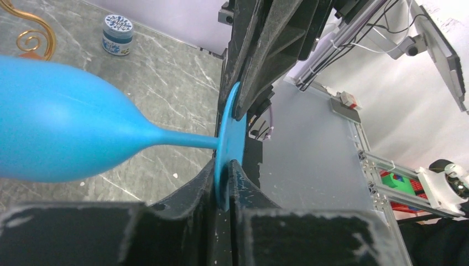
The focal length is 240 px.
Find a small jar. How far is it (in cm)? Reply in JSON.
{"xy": [118, 26], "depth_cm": 53.9}
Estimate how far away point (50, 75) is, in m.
0.14
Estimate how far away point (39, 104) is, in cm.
12.5
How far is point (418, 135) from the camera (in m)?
1.52
